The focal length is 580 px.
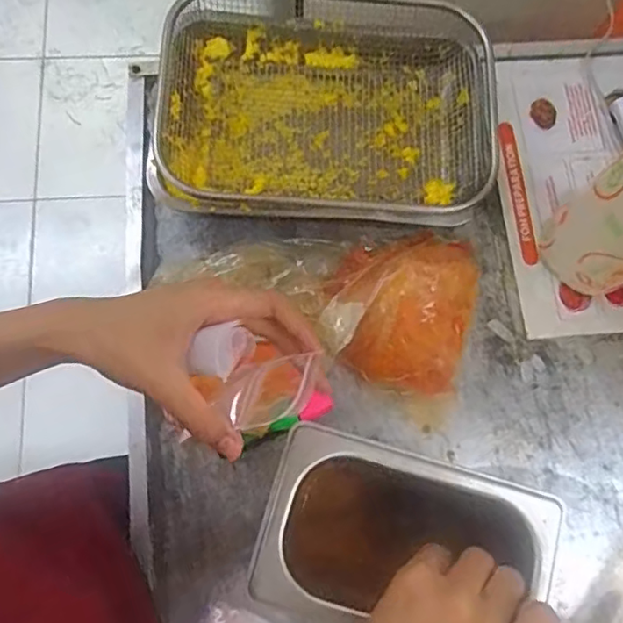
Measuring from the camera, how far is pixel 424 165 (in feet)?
1.80

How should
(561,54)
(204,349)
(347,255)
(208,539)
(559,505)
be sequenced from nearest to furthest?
(204,349) < (559,505) < (208,539) < (347,255) < (561,54)

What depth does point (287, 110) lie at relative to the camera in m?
0.57

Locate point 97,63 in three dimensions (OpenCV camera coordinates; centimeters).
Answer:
(-53.9, -62.5, 147.4)

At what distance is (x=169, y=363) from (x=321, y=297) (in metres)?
0.23

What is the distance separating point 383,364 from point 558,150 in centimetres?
29.7

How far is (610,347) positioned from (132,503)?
0.44 meters

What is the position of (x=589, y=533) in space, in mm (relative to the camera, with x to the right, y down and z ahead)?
(235, 188, 490)

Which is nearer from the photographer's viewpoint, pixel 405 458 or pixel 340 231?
pixel 405 458

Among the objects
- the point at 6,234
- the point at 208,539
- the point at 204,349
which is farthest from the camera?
the point at 6,234

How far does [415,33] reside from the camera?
1.845 feet

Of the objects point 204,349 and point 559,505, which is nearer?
point 204,349

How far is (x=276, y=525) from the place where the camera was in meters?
0.35

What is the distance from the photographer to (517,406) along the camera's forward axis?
1.684 ft

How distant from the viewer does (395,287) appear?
0.47 m

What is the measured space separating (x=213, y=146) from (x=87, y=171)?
3.191 feet

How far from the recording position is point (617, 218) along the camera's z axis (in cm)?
44.0

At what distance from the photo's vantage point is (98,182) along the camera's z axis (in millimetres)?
1391

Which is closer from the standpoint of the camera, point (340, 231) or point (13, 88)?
point (340, 231)

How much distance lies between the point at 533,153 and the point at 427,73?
5.26 inches

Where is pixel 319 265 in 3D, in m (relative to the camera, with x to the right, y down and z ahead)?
(0.007, -0.041, 0.517)

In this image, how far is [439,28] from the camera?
1.839 feet

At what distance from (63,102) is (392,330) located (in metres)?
1.33
